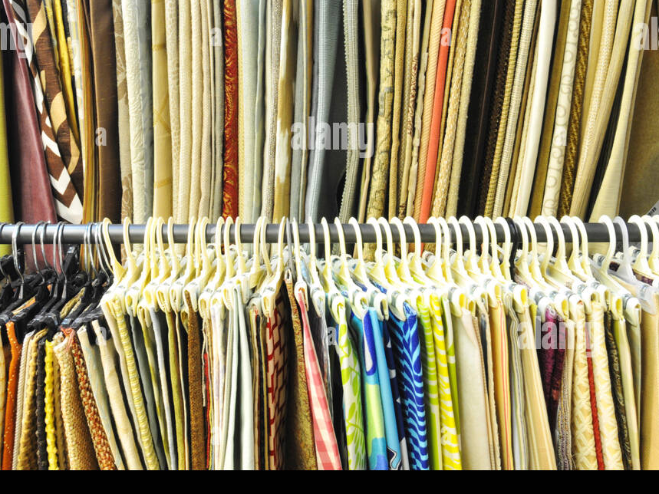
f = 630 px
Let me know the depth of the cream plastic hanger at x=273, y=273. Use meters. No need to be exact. 0.98 m
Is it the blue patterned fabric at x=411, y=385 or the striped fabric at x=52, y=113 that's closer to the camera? the blue patterned fabric
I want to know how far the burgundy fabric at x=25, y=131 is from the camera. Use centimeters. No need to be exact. 115 cm
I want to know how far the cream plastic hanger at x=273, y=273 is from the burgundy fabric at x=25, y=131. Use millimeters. 547 mm
